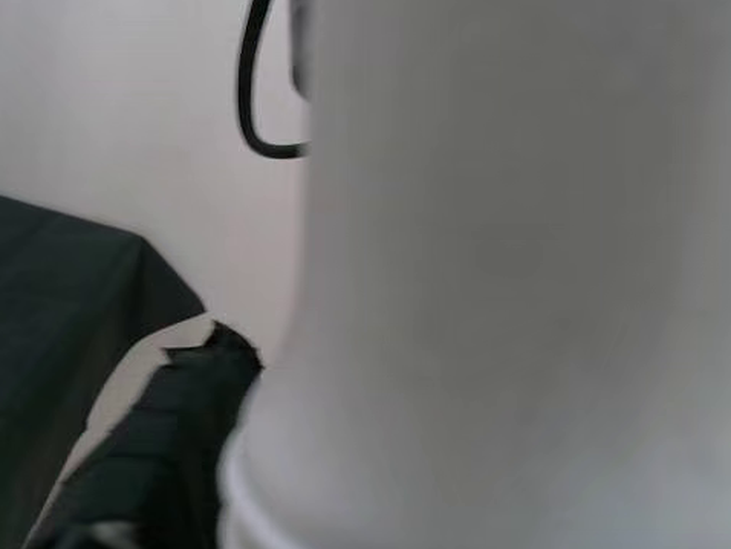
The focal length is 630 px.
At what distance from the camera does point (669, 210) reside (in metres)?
0.069

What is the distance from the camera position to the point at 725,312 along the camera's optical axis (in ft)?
0.241

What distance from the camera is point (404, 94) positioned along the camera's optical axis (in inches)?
2.67

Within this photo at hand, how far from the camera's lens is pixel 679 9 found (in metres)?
0.067

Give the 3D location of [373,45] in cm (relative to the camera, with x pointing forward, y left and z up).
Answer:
(6.9, -0.1, 2.5)

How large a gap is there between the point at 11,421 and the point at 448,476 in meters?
0.413

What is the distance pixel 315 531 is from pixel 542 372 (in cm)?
3.0

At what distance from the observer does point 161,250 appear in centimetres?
65.1

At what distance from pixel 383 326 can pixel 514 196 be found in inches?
0.79

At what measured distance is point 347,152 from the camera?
72mm

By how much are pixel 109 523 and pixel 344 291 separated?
0.112 ft

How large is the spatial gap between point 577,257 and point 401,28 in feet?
0.103

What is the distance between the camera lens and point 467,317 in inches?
2.63

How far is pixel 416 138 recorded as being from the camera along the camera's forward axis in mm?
67

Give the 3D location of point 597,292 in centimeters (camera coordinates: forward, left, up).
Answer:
(6.8, -2.6, -0.2)

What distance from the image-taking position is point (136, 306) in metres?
0.632

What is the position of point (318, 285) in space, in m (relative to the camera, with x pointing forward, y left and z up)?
(0.075, 0.006, -0.001)
